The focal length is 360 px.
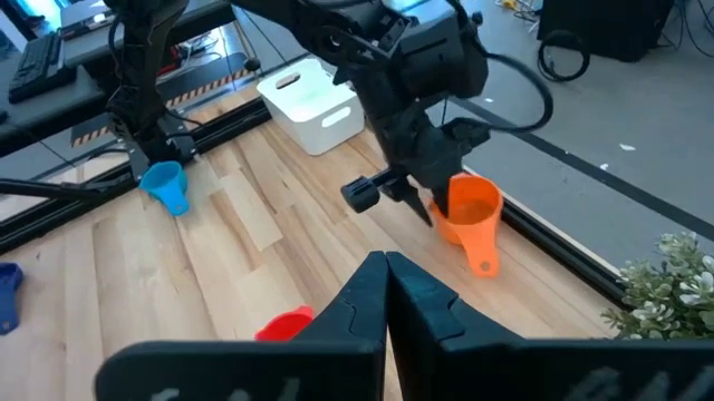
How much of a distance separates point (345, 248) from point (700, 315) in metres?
0.366

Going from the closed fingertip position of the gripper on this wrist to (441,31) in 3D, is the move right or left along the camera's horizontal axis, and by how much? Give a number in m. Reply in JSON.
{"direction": "right", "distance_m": 0.066}

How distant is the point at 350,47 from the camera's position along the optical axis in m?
0.336

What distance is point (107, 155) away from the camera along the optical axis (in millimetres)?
786

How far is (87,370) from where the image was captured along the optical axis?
44.9 centimetres

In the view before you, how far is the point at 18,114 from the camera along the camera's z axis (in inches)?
34.46

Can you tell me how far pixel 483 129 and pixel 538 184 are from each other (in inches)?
53.10

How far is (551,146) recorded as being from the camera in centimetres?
172.0

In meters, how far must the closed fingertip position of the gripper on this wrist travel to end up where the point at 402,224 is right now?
0.407

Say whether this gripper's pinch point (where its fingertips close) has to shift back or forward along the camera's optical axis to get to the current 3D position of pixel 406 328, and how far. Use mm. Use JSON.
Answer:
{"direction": "back", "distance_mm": 30}

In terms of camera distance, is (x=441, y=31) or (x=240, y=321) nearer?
(x=441, y=31)

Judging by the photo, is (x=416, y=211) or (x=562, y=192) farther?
(x=562, y=192)

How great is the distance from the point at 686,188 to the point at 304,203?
1.646m

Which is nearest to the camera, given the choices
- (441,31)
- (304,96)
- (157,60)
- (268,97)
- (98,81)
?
(441,31)

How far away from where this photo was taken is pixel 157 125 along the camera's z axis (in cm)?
68.6

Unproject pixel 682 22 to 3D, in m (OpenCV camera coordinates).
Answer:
(1.992, -1.094, 2.172)

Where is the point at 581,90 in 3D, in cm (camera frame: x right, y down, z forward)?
(124.8, -61.5, 195.5)

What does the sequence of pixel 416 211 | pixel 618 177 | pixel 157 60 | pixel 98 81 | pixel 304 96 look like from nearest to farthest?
pixel 416 211 < pixel 157 60 < pixel 304 96 < pixel 98 81 < pixel 618 177

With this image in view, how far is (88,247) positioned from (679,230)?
5.889ft

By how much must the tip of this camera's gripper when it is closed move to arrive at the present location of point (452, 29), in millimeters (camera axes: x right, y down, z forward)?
(75, -169, 201)

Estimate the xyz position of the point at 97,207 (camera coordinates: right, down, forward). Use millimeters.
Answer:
(-480, 9, 671)

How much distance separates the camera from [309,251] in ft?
1.675

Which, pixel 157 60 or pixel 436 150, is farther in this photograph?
pixel 157 60

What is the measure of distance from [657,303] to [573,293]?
0.201m

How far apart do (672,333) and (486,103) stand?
2032 mm

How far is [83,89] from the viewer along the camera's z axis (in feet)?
2.953

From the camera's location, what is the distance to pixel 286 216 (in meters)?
0.565
